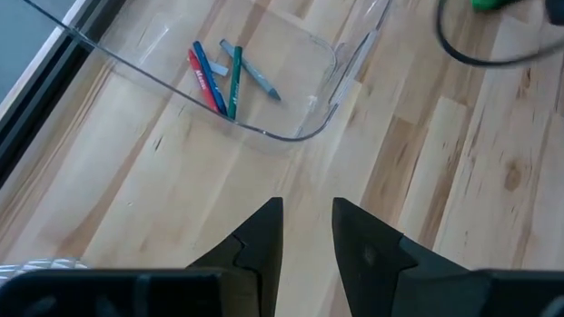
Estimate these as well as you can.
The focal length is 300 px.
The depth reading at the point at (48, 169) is 0.278m.
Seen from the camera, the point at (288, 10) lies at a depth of 0.336m.
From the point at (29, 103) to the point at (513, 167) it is 0.508m.
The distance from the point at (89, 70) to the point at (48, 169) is 0.105m.
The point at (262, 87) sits 0.311m from the camera.
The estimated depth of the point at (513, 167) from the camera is 0.327m.
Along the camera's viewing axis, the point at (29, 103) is 0.279m out.
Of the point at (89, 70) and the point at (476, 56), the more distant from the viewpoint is the point at (476, 56).
